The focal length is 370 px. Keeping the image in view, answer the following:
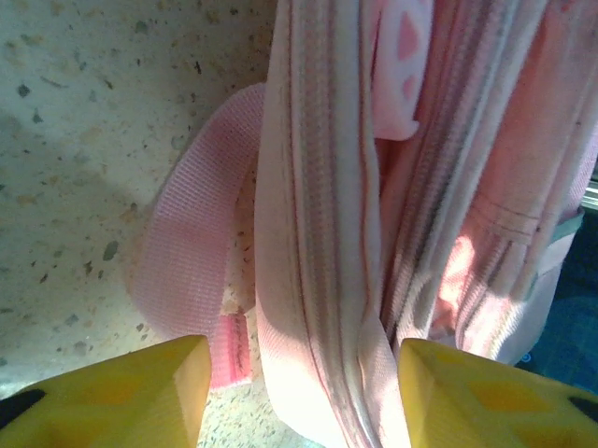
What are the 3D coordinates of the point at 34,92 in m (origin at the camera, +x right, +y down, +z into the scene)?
(-0.052, -0.026, 0.070)

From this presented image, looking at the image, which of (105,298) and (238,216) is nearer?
(105,298)

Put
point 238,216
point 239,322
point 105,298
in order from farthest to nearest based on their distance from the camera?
point 239,322 > point 238,216 > point 105,298

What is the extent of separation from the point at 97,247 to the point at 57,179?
0.020 m

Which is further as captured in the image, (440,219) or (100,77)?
(440,219)

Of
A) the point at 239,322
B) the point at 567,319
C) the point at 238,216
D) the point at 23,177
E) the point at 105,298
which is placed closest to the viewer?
the point at 23,177

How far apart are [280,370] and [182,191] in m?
0.062

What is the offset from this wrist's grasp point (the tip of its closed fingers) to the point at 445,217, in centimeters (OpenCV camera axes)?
(4.0, -3.6, 0.9)

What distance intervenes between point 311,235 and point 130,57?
59 millimetres

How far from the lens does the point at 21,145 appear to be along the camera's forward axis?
0.071 m

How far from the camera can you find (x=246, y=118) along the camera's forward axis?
113 mm

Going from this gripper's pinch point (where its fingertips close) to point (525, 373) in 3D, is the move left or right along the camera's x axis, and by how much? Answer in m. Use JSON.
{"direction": "right", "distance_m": 0.043}

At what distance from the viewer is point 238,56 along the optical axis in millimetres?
105

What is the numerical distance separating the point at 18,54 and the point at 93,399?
6.5 centimetres

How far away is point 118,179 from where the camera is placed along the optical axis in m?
0.089

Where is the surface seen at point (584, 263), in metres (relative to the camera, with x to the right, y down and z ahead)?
(0.548, 0.077, 0.691)

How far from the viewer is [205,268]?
12.3cm

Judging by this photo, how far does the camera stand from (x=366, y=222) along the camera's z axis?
0.296 feet

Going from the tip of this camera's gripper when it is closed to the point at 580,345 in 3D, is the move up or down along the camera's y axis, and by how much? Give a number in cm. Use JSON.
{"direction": "down", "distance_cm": 18.8}

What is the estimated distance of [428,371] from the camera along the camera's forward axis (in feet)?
0.238

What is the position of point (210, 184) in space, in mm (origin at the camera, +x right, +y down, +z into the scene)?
(-27, -12, 112)

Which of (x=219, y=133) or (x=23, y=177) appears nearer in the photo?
(x=23, y=177)

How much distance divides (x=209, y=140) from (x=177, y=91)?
0.055 ft

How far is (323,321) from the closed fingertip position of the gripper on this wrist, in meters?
0.010

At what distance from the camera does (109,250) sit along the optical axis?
9.4 cm

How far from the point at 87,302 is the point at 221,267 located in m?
0.045

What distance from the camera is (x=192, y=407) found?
8.0 centimetres
